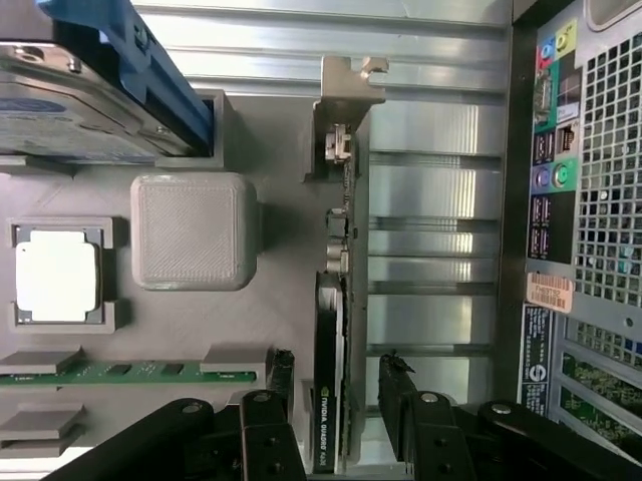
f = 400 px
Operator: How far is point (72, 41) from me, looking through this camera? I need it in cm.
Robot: 8.3 centimeters
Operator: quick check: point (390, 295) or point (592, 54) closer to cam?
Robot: point (592, 54)
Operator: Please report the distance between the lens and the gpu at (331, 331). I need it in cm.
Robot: 16.3 centimeters
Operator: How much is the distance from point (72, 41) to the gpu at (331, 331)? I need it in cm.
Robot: 12.6 centimeters
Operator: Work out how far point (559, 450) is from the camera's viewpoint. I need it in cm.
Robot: 8.1 centimeters
